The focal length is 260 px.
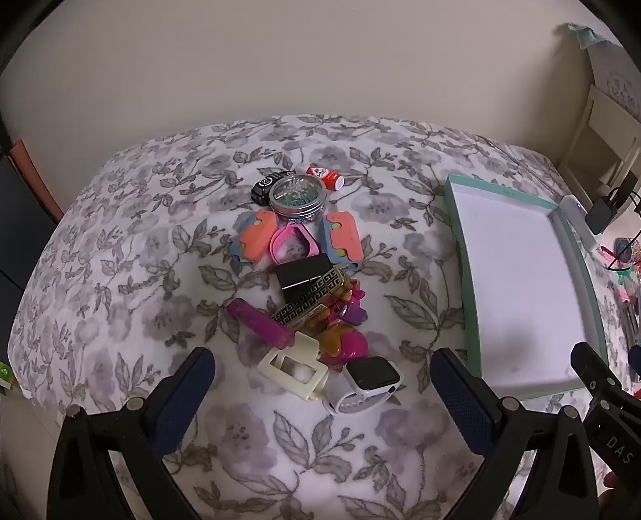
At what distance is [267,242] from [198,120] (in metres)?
0.496

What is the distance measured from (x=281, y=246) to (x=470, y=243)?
0.231 meters

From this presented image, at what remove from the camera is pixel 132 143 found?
57.4cm

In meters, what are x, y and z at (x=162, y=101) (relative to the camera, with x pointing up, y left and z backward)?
(0.430, 0.413, -0.481)

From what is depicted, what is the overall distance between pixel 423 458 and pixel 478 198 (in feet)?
1.132

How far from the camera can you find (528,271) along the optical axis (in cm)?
24.8

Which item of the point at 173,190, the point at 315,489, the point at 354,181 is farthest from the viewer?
the point at 173,190

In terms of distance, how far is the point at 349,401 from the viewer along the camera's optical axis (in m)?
0.190

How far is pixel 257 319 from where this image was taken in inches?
8.74

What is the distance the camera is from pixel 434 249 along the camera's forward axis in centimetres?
27.9

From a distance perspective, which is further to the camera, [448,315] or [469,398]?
[448,315]

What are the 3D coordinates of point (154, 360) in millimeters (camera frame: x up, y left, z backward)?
(-105, 180, -217)

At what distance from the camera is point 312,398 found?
192 mm

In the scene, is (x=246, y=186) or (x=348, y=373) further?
(x=246, y=186)

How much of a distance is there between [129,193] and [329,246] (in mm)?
447

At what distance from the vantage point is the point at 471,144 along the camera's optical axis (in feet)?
1.387

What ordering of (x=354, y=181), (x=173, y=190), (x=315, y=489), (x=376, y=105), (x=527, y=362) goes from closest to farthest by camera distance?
(x=315, y=489) → (x=527, y=362) → (x=354, y=181) → (x=173, y=190) → (x=376, y=105)

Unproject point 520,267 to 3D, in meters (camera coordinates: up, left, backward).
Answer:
(-0.005, -0.255, -0.252)

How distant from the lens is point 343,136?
1.414 feet

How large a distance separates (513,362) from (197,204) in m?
0.459

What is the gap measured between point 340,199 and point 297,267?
0.144m

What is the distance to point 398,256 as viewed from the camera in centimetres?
27.6
